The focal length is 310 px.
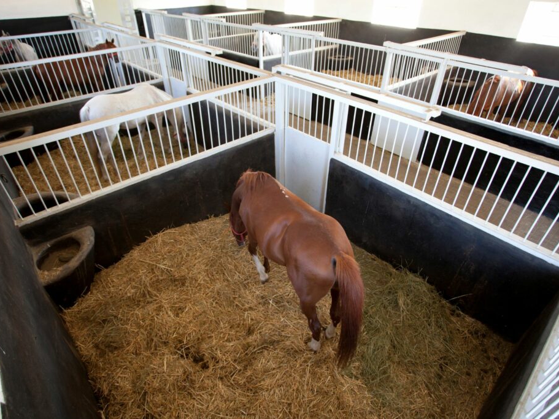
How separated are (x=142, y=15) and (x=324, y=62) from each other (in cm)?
476

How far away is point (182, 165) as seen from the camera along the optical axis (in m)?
2.59

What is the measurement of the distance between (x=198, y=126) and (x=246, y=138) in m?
1.43

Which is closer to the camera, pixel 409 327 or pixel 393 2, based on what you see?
pixel 409 327

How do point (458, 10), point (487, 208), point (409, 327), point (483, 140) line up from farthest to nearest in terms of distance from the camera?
point (458, 10) → point (487, 208) → point (409, 327) → point (483, 140)

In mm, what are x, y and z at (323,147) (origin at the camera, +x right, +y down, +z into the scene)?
(384, -542, 2673)

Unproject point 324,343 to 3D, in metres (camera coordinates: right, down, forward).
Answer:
(0.30, 0.89, 2.02)

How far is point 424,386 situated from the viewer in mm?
1813

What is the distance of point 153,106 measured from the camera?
226 centimetres

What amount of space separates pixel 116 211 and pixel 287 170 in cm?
164

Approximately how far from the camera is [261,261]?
257 centimetres

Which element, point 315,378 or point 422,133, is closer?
point 315,378

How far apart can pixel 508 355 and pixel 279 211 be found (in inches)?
68.3

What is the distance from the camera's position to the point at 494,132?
9.84ft

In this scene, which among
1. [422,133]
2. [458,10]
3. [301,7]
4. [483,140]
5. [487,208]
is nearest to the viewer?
[483,140]

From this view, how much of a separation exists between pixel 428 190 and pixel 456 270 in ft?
3.25

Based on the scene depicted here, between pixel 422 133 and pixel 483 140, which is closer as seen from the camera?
pixel 483 140

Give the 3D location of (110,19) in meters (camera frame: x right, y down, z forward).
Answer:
(-4.13, -4.63, 7.59)

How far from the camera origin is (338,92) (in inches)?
92.8

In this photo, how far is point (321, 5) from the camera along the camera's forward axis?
7193 millimetres

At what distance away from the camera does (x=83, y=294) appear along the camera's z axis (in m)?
2.24

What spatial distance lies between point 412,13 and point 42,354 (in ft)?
23.8

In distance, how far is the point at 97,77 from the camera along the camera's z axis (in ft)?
17.8
